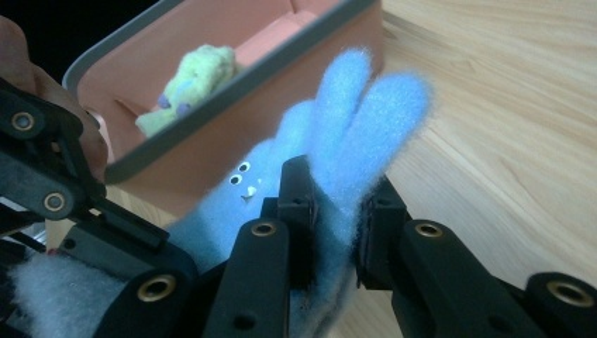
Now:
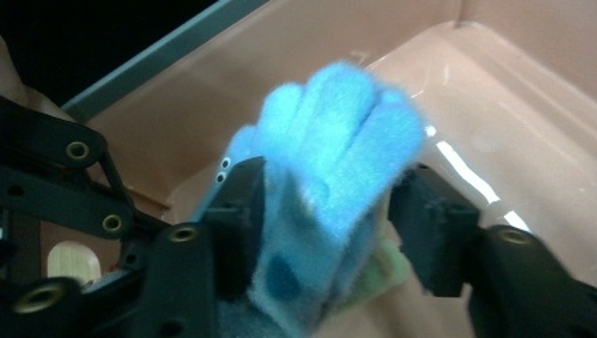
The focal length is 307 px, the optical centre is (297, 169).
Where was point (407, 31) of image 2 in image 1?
[267, 18]
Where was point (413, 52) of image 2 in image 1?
[272, 28]
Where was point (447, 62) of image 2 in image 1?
[287, 29]
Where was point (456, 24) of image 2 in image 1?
[294, 12]
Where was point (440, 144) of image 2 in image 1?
hidden
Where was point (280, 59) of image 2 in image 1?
[195, 32]
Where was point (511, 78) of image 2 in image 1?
hidden
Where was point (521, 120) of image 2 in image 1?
hidden
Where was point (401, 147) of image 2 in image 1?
moved
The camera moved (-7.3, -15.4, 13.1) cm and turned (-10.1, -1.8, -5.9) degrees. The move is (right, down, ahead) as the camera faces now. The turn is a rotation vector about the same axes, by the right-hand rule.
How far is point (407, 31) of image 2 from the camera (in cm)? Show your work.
Same point in image 1: (267, 18)
Lens distortion: small
With the camera's turn undone = (267, 18) rotated by (10.1, 1.8, 5.9) degrees = (294, -58)
Shift in x = 294 - 407 = -113 px
Pixels from centre = 294 - 297 = -3 px
Depth = (focal length * move right - pixels from centre * move ahead) / shift = (307 * (-7.3) - (-3) * 13.1) / (-113) = (-2241.1 - (-39.3)) / (-113) = -2201.8 / (-113) = 19.5 cm
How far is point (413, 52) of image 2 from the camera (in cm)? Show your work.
Same point in image 1: (272, 28)
Lens distortion: small
With the camera's turn undone = (272, 28) rotated by (10.1, 1.8, 5.9) degrees = (299, -45)
Shift in x = 299 - 413 = -114 px
Pixels from centre = 299 - 297 = 2 px
Depth = (focal length * move right - pixels from centre * move ahead) / shift = (307 * (-7.3) - 2 * 13.1) / (-114) = (-2241.1 - 26.2) / (-114) = -2267.3 / (-114) = 19.9 cm
